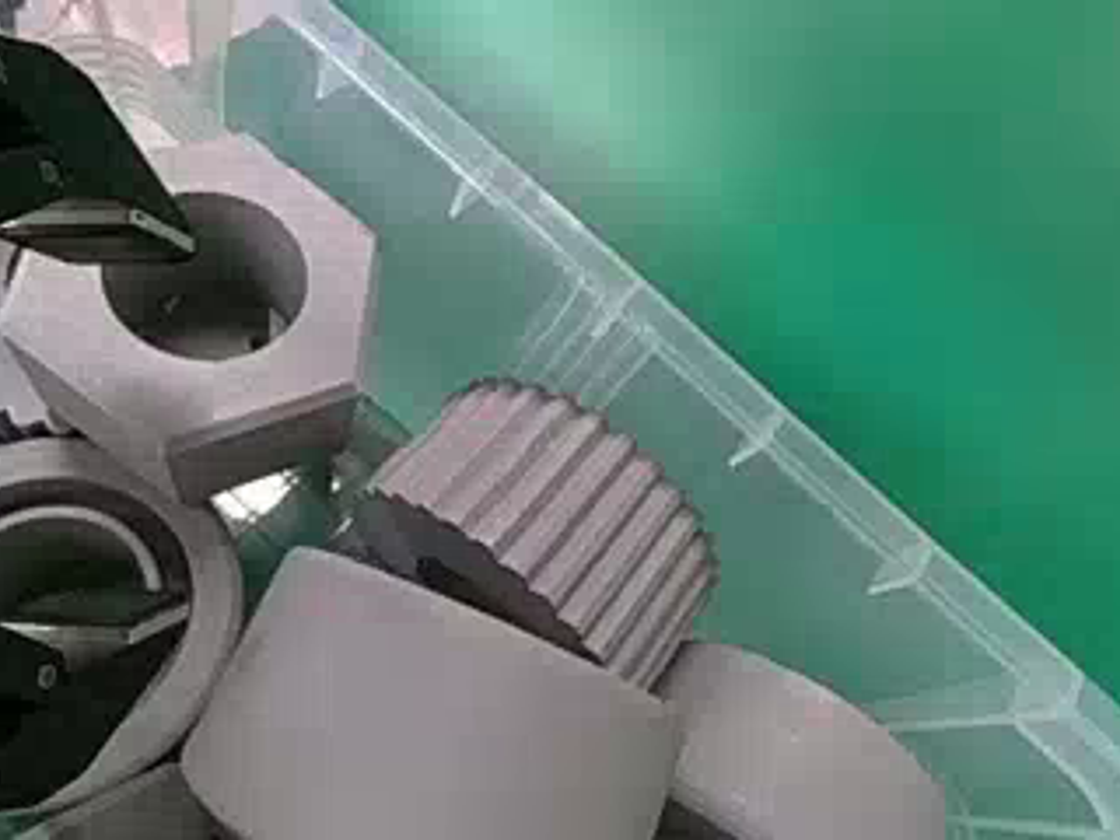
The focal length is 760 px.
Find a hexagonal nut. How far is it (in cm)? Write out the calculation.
Pixel: (208, 397)
Edge pixels: (86, 429), (352, 218)
Size in pixels = √((352 − 86)² + (429 − 218)²) = 340 px
True size ≈ 8.7 cm
Depth = focal length × true size / size in pixels = 760 × 8.7 / 340 = 19.4 cm
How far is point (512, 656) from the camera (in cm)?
13.1
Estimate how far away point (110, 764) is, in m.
0.187
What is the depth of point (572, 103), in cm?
40.3
